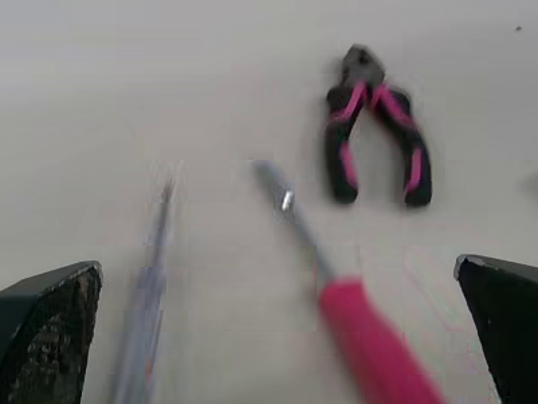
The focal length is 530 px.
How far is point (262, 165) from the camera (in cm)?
27.1
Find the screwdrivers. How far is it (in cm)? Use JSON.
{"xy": [138, 330], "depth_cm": 19.8}
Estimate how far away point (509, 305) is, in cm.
8.7
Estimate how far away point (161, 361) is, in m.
0.189
